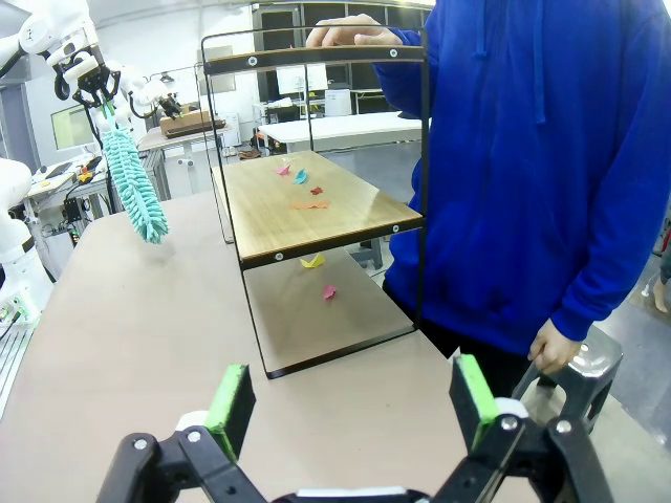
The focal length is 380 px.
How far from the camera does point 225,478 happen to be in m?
0.077

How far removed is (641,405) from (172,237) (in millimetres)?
1771

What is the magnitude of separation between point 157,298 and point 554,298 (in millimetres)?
617

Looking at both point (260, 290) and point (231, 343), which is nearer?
point (231, 343)

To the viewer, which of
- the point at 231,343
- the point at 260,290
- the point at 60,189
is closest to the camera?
the point at 231,343

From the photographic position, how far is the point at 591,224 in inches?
15.08

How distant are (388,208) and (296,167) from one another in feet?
0.831

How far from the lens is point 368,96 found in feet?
22.748

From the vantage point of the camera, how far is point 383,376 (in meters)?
0.423

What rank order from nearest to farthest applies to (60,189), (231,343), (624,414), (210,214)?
1. (231,343)
2. (210,214)
3. (624,414)
4. (60,189)

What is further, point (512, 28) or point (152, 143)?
point (152, 143)

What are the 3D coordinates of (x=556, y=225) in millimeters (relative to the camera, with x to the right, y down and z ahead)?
(274, -41, 414)

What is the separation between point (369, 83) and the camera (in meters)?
6.900

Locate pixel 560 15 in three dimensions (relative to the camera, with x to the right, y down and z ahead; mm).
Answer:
(250, -271, 302)

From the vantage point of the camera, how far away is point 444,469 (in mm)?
307

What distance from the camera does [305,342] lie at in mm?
487

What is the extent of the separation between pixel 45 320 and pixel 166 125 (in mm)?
2051

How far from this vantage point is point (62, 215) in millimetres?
2072

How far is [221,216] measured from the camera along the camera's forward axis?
89.4 cm

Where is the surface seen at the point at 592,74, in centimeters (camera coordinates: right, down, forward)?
(28.0, -20.0, 30.8)

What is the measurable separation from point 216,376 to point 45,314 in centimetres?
41.9

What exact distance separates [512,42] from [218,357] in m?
0.534

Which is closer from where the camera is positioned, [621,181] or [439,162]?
[621,181]
